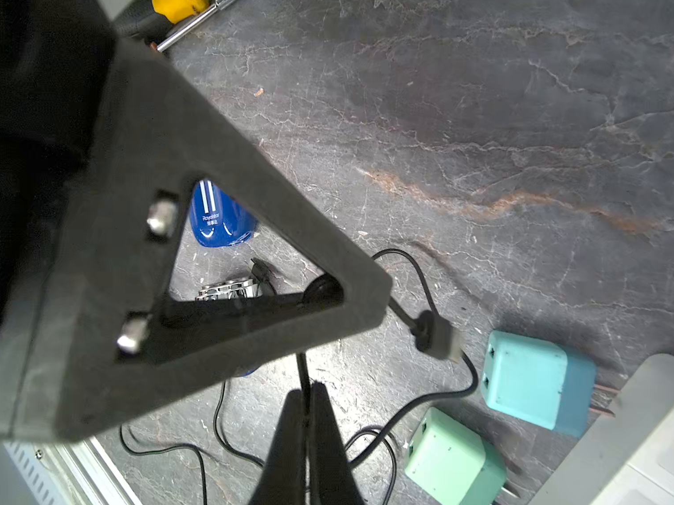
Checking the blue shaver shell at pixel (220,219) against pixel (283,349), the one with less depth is pixel (283,349).
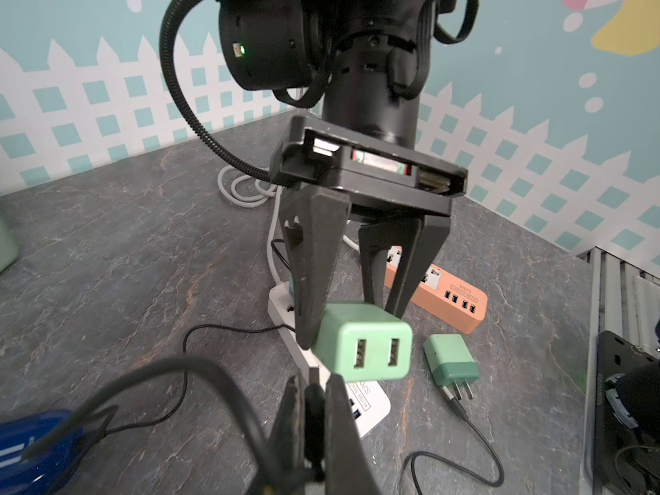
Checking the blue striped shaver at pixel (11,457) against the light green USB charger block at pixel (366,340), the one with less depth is the light green USB charger block.
